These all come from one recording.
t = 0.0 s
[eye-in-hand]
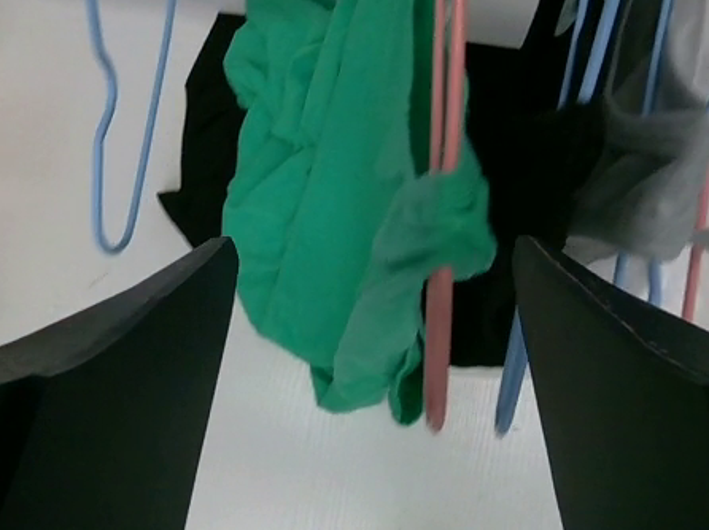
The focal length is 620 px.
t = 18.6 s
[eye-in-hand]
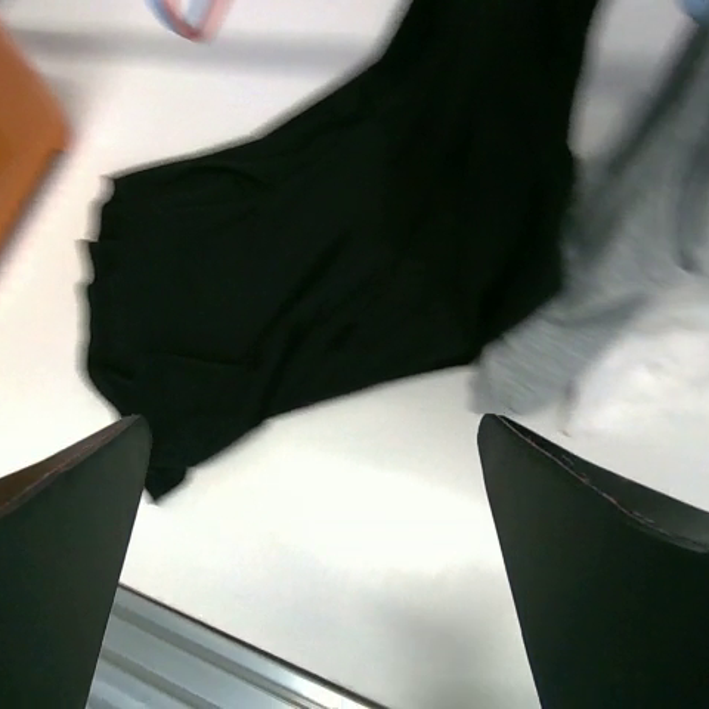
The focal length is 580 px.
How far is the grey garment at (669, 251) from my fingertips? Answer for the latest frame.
About 23.5 centimetres straight-line.
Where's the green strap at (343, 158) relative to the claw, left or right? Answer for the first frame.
Left, as far as I can tell.
